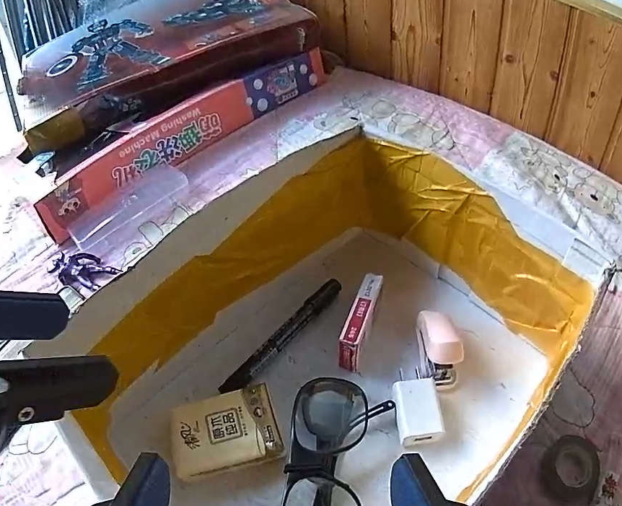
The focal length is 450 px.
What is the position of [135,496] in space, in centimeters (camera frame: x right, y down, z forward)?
(-3.9, 5.3, 8.2)

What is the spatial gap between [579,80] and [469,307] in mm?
372

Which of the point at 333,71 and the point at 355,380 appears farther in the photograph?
the point at 333,71

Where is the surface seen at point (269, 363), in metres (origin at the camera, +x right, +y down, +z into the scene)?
(-0.030, 0.080, 0.315)

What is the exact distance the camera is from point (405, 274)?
37.1 cm

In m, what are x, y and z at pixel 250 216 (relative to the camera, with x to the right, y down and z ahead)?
(-0.040, -0.025, 0.298)

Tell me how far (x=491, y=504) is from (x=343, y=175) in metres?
0.255

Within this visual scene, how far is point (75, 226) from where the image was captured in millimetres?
445

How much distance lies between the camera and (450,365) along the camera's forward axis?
0.287 m

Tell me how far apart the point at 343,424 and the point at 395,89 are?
0.517 metres

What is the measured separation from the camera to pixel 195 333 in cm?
31.6

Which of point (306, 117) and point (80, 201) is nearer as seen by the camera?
point (80, 201)

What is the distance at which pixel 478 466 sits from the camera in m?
0.252

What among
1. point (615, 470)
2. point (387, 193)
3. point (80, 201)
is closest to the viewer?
point (615, 470)

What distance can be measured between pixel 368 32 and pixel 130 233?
20.33 inches

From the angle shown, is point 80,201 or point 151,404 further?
point 80,201

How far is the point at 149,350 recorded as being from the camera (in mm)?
292

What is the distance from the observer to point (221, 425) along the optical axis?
10.10 inches

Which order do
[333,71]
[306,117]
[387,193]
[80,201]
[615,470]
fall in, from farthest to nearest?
[333,71] > [306,117] > [80,201] > [387,193] > [615,470]

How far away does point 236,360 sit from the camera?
1.042ft

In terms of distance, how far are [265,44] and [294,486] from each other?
0.531m

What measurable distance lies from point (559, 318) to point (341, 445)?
18.0 cm

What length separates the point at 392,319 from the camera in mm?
340
